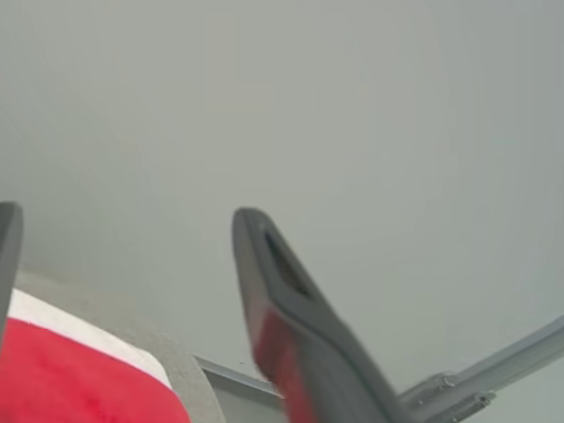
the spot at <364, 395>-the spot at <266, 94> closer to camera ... The spot at <364, 395>.
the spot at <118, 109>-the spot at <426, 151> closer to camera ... The spot at <118, 109>.
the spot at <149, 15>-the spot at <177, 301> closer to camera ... The spot at <149, 15>.
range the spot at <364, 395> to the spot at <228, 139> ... 18.7 inches.
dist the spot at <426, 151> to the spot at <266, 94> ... 7.4 inches.
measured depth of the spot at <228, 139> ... 21.0 inches.
